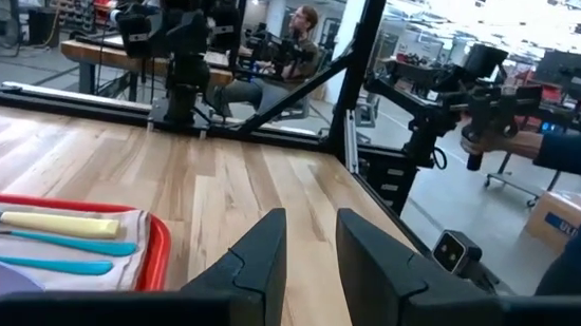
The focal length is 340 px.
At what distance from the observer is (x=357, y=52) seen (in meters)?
0.74

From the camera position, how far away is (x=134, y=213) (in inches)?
14.47

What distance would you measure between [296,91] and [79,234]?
1.735 feet

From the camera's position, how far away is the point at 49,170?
46.8 centimetres

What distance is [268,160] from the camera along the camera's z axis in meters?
0.69

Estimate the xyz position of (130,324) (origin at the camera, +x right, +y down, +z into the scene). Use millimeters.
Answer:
(-17, 17, 34)

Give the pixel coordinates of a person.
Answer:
(306, 22)

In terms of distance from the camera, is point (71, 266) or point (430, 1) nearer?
point (71, 266)

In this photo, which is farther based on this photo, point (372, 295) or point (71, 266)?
point (71, 266)

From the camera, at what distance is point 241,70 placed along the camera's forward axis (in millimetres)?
2028

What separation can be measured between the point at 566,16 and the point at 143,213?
538.9 cm

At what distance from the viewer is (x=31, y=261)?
11.51 inches

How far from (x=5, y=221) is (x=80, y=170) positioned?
171mm

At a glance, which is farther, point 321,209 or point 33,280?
point 321,209

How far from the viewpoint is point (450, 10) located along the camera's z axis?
14.567 ft

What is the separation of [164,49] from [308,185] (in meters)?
0.33

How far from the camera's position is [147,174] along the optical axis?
521 mm

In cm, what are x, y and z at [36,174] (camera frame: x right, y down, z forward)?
(-34.2, 1.6, 44.9)
